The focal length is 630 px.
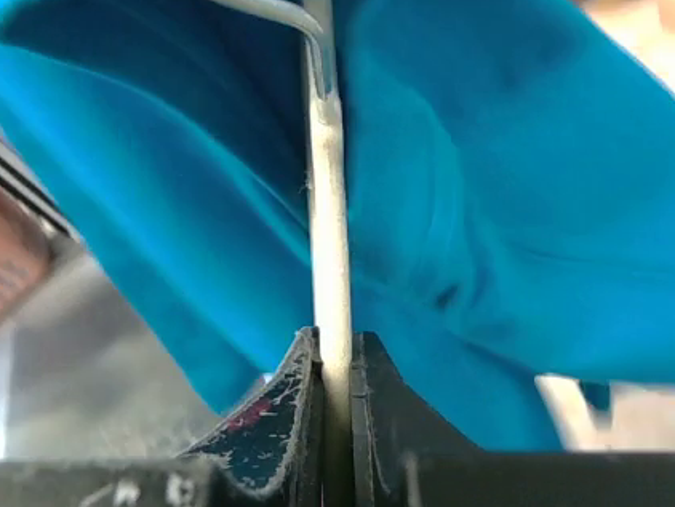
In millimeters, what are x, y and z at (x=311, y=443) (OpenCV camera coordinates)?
(-3, 25, 81)

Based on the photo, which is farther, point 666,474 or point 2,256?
point 2,256

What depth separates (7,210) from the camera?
901 millimetres

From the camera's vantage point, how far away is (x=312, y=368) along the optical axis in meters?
0.114

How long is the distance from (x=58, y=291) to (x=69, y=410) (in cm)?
23.1

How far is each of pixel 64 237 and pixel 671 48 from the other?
33.74 inches

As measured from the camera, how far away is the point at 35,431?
0.736 meters

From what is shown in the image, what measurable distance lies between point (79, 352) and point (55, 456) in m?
0.139

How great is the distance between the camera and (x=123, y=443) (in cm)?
65.2

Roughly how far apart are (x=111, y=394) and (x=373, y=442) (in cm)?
69.2

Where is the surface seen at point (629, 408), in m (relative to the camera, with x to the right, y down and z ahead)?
(0.206, 0.109, 0.431)

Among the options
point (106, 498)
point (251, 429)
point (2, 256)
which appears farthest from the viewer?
point (2, 256)

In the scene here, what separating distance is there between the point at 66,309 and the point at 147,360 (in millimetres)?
224

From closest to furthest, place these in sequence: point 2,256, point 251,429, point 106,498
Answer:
point 106,498 < point 251,429 < point 2,256

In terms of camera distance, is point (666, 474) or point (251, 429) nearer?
point (666, 474)

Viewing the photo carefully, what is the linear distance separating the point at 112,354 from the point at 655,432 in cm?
59.0

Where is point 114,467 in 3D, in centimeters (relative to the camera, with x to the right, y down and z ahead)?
(-1.2, 1.2, 3.4)

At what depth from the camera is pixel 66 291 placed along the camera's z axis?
89.2cm

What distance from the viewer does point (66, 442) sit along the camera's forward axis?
0.696 m

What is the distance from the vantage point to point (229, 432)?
0.281 feet

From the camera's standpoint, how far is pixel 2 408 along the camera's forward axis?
2.612ft

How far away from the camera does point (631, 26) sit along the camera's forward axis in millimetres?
654
